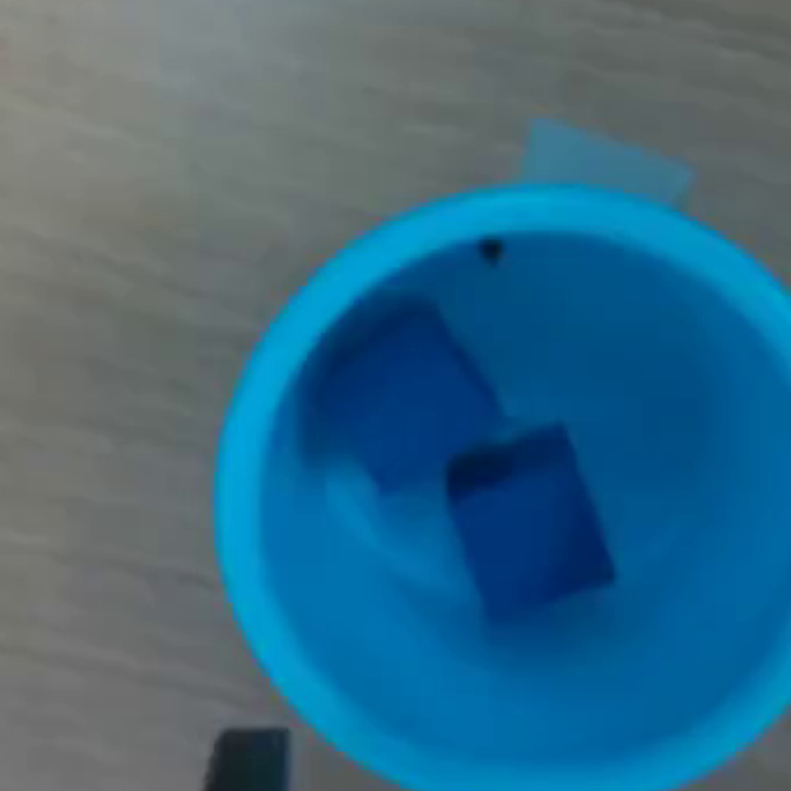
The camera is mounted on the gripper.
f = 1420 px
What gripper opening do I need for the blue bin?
3.9 inches
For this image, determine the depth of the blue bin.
8.8 inches
